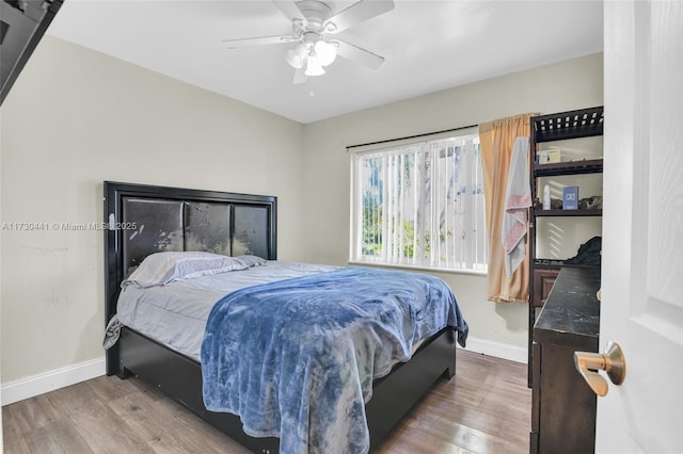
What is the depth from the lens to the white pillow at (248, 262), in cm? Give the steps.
Edges: (237, 259), (266, 260)
Real size parallel to the image plane ≈ 30.5 cm
Size in the image = √((266 − 237)² + (260 − 259)²) = 29 px
Focal length ≈ 320 px
Distance = focal length × real size ÷ size in the image = 320 × 30.5 ÷ 29 = 336.6 cm
